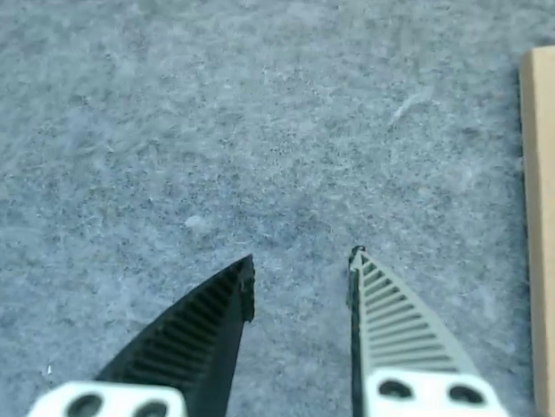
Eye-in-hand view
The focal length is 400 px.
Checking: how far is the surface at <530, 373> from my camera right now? ~13.8 cm
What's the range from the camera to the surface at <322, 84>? ~14.5 cm
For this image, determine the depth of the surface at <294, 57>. ~14.5 cm
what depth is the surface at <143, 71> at ~15.0 cm
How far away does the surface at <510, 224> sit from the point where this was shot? ~13.9 cm
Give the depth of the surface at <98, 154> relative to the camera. ~15.2 cm
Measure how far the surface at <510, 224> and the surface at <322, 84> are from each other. ~8.1 cm
